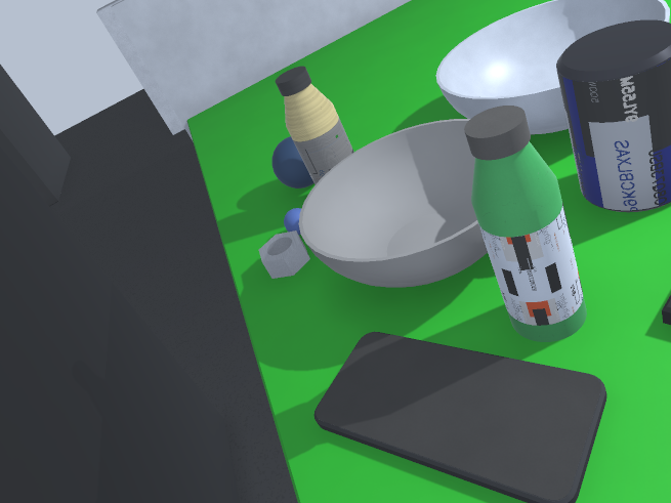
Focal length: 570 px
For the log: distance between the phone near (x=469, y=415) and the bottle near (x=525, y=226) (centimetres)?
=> Estimated: 10.9 cm.
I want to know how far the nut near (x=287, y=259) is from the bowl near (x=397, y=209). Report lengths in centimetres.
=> Estimated: 10.6 cm.
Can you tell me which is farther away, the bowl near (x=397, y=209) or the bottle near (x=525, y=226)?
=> The bowl.
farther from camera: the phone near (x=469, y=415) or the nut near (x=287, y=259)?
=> I think the nut.
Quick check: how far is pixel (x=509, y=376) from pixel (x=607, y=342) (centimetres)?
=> ~6.0 cm
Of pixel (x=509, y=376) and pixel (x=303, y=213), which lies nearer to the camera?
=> Pixel (x=509, y=376) is nearer the lens.
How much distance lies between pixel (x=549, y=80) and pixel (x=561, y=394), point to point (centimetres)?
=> 38.1 cm
